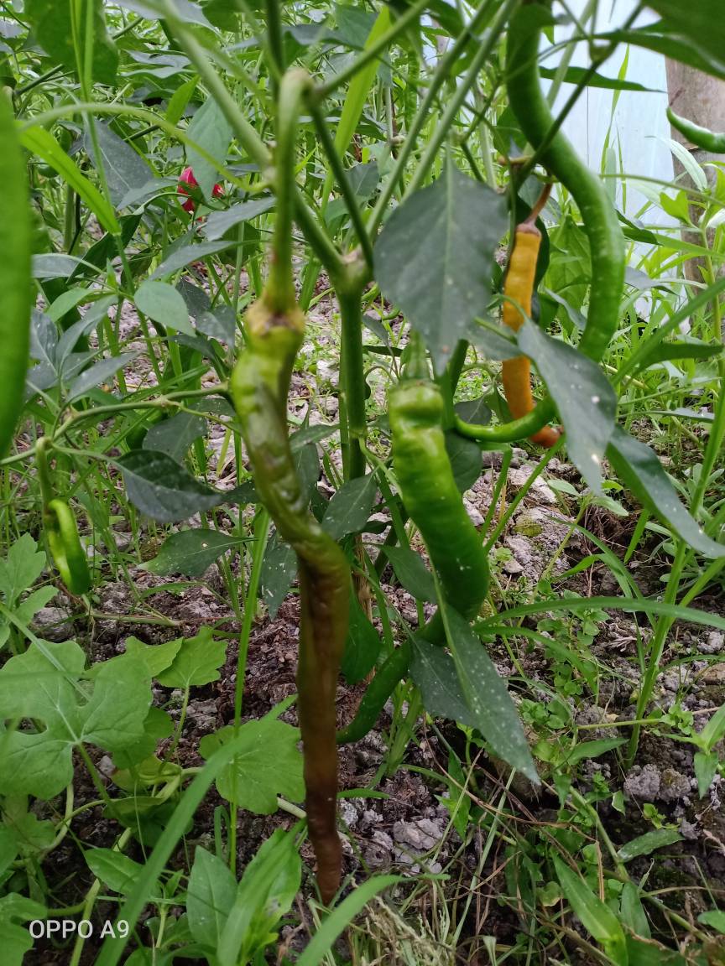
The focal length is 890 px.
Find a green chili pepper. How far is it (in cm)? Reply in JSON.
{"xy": [289, 506], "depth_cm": 25.2}
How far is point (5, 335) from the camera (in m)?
0.20
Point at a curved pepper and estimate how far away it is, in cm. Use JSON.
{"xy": [435, 495], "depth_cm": 29.5}
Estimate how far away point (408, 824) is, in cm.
40.6
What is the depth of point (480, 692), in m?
0.29
